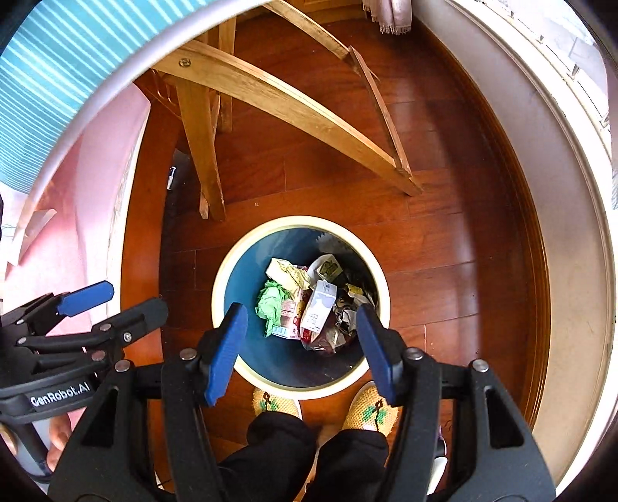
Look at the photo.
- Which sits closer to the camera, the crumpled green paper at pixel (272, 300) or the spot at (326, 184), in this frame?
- The crumpled green paper at pixel (272, 300).
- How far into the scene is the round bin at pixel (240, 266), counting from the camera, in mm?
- About 331 millimetres.
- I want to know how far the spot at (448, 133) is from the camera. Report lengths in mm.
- About 509 millimetres.
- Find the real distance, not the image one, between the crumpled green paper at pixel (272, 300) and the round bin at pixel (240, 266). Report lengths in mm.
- About 102 millimetres.
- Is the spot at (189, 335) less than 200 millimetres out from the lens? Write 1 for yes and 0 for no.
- 0
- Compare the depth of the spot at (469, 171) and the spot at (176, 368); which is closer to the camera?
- The spot at (176, 368).
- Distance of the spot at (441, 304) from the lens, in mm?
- About 454 millimetres.
